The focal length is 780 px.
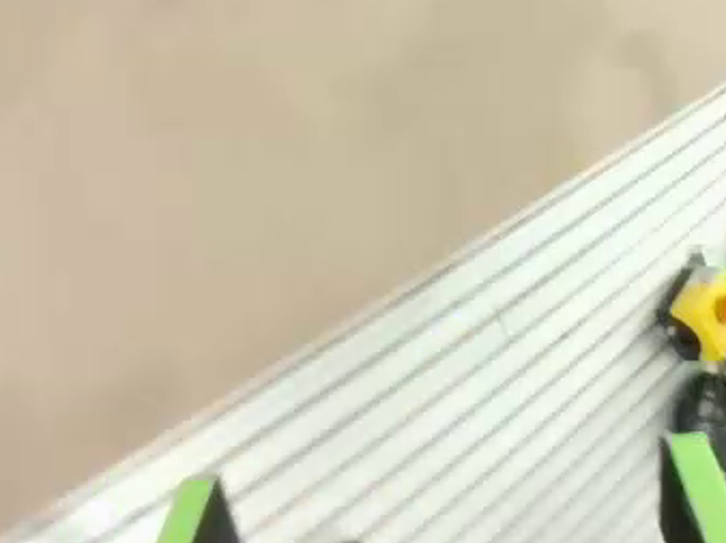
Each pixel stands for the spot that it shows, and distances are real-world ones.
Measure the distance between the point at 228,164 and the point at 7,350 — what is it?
0.149 metres

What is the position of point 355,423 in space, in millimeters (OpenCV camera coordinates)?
(-7, 119, 602)

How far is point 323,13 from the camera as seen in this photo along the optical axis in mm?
437

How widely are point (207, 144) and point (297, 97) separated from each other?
61 millimetres

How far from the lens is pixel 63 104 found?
0.360 metres

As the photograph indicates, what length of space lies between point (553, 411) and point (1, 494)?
20.42 inches

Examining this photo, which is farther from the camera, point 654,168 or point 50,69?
point 654,168

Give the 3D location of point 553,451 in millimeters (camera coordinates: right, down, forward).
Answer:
(179, 173, 714)

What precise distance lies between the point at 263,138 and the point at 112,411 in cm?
16.3

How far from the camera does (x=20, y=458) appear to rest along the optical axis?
342 mm

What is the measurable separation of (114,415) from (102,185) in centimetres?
11.2

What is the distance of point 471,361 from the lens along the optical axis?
0.662 m

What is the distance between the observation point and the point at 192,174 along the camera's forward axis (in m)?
0.395

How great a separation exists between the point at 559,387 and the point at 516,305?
0.098 metres

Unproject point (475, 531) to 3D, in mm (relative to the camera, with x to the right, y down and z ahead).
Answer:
(97, 231, 662)

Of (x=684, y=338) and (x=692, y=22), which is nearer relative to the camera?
(x=692, y=22)

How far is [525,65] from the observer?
0.519 m

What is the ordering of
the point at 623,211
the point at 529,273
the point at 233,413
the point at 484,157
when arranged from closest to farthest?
the point at 484,157, the point at 233,413, the point at 529,273, the point at 623,211

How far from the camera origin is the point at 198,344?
1.291 feet

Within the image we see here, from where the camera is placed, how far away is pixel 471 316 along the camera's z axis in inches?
26.11

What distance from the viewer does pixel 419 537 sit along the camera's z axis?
2.072ft

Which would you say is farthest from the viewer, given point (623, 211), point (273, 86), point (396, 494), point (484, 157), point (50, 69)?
point (623, 211)
